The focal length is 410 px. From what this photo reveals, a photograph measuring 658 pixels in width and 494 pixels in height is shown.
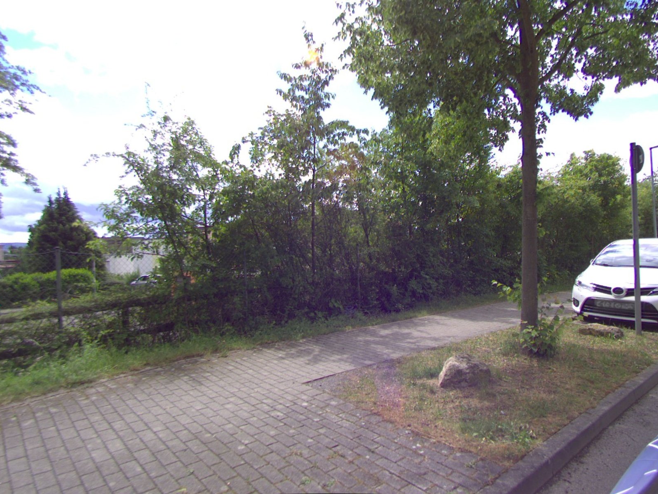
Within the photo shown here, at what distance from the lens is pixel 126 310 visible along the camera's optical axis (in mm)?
6194

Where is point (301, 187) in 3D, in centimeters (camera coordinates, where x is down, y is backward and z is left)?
(-102, -734, 49)

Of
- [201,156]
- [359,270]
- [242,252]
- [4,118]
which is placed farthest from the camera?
[359,270]

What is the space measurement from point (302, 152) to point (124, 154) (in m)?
3.59

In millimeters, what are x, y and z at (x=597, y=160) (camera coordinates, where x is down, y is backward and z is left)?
(-3315, -16095, -10702)

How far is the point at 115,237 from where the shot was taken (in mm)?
6503

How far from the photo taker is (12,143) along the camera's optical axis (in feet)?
14.9

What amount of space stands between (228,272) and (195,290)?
1.72m

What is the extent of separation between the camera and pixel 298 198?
22.9 ft

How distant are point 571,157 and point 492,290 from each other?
8.85 meters

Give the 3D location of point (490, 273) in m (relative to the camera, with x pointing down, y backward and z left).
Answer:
(0.85, -13.33, -5.28)

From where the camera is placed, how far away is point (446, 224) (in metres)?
10.9

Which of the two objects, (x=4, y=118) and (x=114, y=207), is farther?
(x=114, y=207)

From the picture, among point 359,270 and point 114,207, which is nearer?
point 114,207

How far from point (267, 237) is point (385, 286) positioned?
10.1 feet

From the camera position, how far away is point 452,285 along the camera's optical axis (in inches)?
445

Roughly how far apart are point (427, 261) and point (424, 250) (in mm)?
410

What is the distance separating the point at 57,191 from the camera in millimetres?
34231

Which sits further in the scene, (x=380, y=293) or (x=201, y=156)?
(x=380, y=293)

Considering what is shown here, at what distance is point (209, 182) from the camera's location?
22.1 feet

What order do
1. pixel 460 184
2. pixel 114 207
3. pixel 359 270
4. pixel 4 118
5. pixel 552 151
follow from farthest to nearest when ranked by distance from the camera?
pixel 460 184 > pixel 359 270 > pixel 114 207 > pixel 552 151 > pixel 4 118

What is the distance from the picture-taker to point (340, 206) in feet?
28.3

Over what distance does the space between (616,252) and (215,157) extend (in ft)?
28.9
